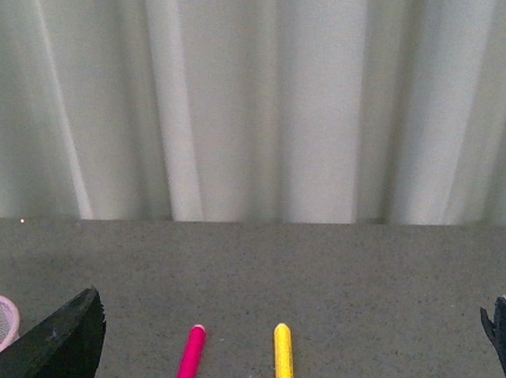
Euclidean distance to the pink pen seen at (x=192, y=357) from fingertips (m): 0.356
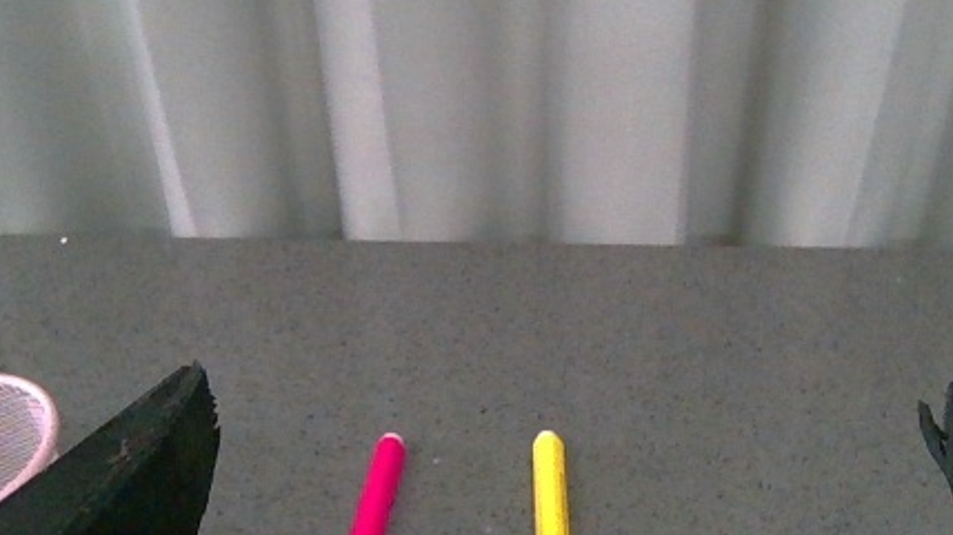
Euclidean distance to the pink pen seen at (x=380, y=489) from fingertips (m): 0.359
